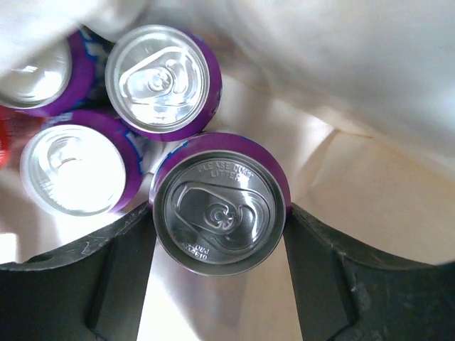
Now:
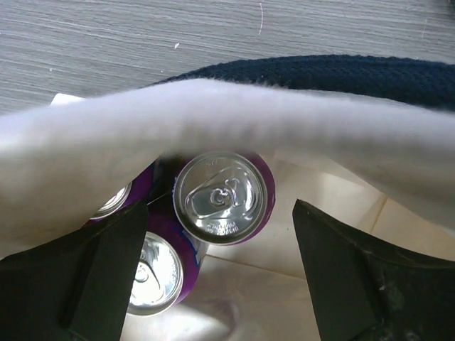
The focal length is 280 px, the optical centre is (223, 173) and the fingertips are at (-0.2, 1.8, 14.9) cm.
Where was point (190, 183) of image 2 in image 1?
[127, 61]
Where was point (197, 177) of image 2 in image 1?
[135, 57]
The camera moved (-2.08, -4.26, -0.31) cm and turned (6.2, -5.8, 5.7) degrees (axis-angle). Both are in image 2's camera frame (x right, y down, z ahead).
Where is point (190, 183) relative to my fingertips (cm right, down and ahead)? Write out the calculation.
Same point in image 1: (127, 61)
Lens distortion: small
Without the rotation = (127, 61) rotated by (-6.2, 5.8, -5.7) degrees = (152, 105)
Shift in y = 105 - 183 = -78 px
Pixels from centre = 105 - 173 = -68 px
Depth = (focal length * move down - pixels from centre * move ahead) / shift = (280 * (-4.26) - (-68) * (-0.31)) / (-78) = (-1192.8 - 21.08) / (-78) = -1213.88 / (-78) = 15.6 cm
Right of the camera = (x - centre x) * depth / focal length = (190 - 223) * 15.6 / 280 = -1.8 cm
Down from the camera = (y - centre y) * depth / focal length = (183 - 173) * 15.6 / 280 = 0.6 cm
From the fingertips = (right, down, depth) - fingertips = (-1.8, 0.6, 15.6) - (-0.2, 1.8, 14.9) = (-1.6, -1.2, 0.7) cm
Between the fingers? maybe
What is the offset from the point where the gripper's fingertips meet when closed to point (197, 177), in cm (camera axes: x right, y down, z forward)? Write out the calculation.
Same point in image 1: (135, 57)
Lens distortion: small
Without the rotation = (135, 57) rotated by (-6.2, 5.8, -5.7) degrees = (159, 101)
Shift in y = 101 - 177 = -76 px
Pixels from centre = 101 - 173 = -72 px
Depth = (focal length * move down - pixels from centre * move ahead) / shift = (280 * (-4.26) - (-72) * (-0.31)) / (-76) = (-1192.8 - 22.32) / (-76) = -1215.12 / (-76) = 16.0 cm
Right of the camera = (x - centre x) * depth / focal length = (197 - 223) * 16.0 / 280 = -1.5 cm
Down from the camera = (y - centre y) * depth / focal length = (177 - 173) * 16.0 / 280 = 0.2 cm
From the fingertips = (right, down, depth) - fingertips = (-1.5, 0.2, 16.0) - (-0.2, 1.8, 14.9) = (-1.3, -1.6, 1.1) cm
Between the fingers? no
